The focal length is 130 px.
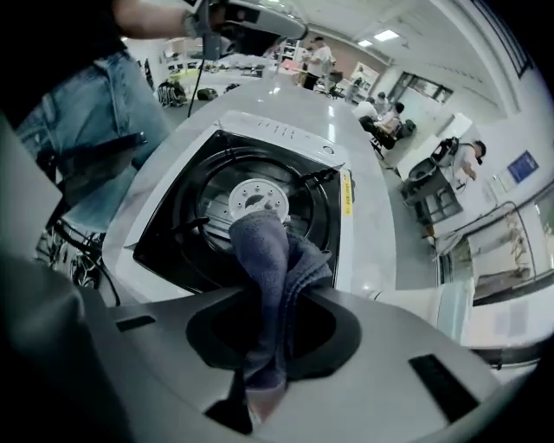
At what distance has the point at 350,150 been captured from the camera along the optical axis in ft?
1.269

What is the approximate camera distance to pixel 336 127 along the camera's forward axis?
44.5 cm

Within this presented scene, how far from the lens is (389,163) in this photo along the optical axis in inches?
85.72

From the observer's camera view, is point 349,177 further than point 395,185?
No

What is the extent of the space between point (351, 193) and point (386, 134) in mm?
3152

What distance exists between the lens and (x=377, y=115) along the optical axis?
1975 mm

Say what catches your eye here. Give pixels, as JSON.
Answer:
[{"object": "burner", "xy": [251, 196]}, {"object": "cloth", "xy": [270, 256]}]

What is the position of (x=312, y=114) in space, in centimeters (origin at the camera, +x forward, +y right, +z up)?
(45.1, 14.9, 42.5)

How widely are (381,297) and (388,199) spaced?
0.962 ft

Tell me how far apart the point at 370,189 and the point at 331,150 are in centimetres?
20.7

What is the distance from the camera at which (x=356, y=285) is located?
0.696 ft

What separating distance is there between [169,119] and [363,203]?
2.401 meters

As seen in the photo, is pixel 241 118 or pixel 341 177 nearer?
pixel 341 177

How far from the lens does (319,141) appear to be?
0.720 ft

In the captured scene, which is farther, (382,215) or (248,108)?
(248,108)

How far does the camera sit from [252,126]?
7.83 inches

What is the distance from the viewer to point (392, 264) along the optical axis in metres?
0.246

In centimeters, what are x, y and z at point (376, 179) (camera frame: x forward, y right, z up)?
(35.6, 31.9, 12.3)
